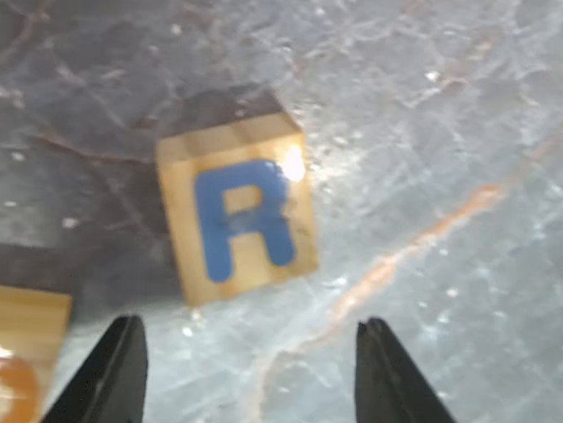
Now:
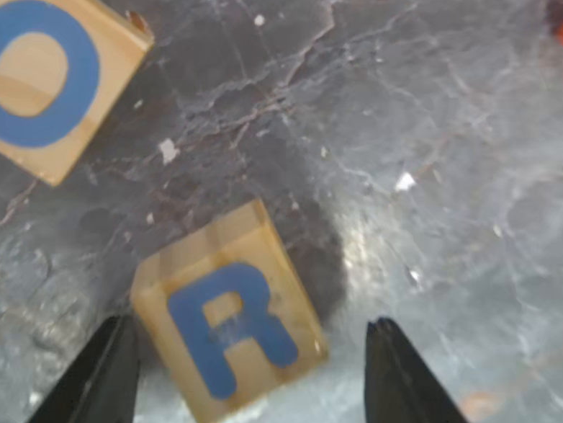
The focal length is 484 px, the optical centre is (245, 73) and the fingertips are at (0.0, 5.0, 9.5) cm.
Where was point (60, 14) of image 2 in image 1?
out of view
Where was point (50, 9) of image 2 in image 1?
out of view
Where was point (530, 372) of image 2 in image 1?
[530, 163]
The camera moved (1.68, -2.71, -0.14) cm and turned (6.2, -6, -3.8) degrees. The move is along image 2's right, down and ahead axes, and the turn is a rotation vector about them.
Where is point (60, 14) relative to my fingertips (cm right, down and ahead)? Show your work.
In image 1: out of view, so can't triangulate
Depth ≈ 8.3 cm
Right of the camera = (x - centre x) · depth / focal length = (60 - 245) · 8.3 / 484 = -3.2 cm
Down from the camera = (y - centre y) · depth / focal length = (14 - 73) · 8.3 / 484 = -1.0 cm
From the fingertips = (right, down, depth) - fingertips = (-3.2, -1.0, 8.3) - (0.0, 5.0, 9.5) = (-3.2, -6.0, -1.2) cm
Is that point where the fingertips would close? no
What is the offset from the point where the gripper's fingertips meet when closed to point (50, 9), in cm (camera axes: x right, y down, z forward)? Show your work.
In image 1: out of view, so can't triangulate
Depth ≈ 8.3 cm
Right of the camera = (x - centre x) · depth / focal length = (50 - 245) · 8.3 / 484 = -3.3 cm
Down from the camera = (y - centre y) · depth / focal length = (9 - 73) · 8.3 / 484 = -1.1 cm
From the fingertips = (right, down, depth) - fingertips = (-3.3, -1.1, 8.3) - (0.0, 5.0, 9.5) = (-3.3, -6.1, -1.2) cm
Is that point where the fingertips would close? no
